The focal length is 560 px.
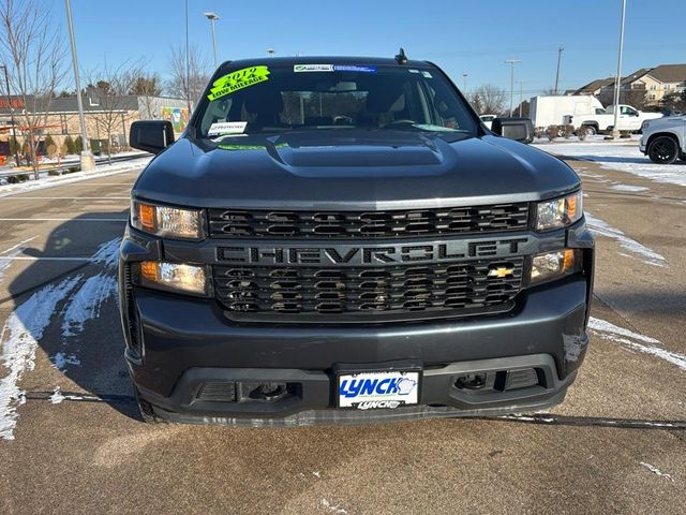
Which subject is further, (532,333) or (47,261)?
(47,261)

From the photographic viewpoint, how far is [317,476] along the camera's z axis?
2.42 m

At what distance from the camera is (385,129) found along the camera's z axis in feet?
10.7

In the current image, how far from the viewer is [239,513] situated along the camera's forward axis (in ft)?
7.24

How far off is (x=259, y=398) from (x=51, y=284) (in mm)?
3937

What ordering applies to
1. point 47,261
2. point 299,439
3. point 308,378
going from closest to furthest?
point 308,378 → point 299,439 → point 47,261

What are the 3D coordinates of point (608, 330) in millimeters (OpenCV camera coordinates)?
(1901, 526, 4027)

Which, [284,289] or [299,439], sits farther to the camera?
[299,439]

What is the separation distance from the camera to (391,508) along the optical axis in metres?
2.23

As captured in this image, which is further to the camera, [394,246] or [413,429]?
[413,429]

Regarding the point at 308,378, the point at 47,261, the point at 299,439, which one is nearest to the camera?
the point at 308,378

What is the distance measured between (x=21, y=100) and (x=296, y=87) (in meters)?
16.7

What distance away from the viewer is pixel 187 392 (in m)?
2.15

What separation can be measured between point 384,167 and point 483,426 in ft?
4.67

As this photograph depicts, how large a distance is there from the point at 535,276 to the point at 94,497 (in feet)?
6.59

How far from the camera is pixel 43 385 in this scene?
325 centimetres

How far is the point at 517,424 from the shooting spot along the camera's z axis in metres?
2.81

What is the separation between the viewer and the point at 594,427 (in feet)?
9.10

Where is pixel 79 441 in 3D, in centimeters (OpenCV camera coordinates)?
(-125, 88, 268)

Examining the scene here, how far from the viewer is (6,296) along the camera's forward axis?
496 cm

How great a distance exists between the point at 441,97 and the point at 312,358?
238 centimetres

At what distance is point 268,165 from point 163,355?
2.76ft

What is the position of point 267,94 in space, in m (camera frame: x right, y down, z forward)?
(-0.48, -1.03, 3.57)
